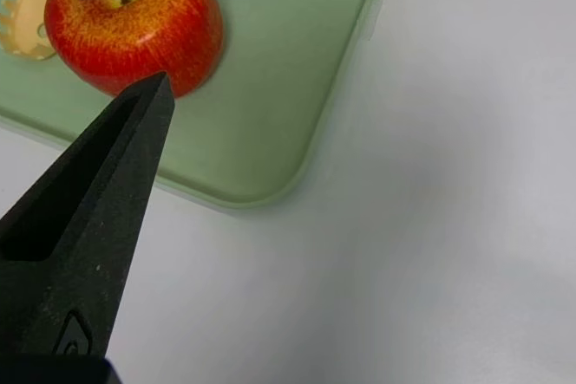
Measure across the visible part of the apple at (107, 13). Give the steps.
Real size ≈ 7.8 cm
Edge pixels: (45, 12), (221, 17)
Size in pixels = √((221 - 45)² + (17 - 12)²) = 176 px
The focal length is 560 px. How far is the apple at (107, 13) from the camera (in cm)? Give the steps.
Depth = focal length · real size / size in pixels = 560 · 7.8 / 176 = 24.8 cm
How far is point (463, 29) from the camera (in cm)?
30.1
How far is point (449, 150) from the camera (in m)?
0.283
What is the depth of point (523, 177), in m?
0.275
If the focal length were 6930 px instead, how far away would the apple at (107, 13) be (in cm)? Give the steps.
Depth = focal length · real size / size in pixels = 6930 · 7.8 / 176 = 307.1 cm
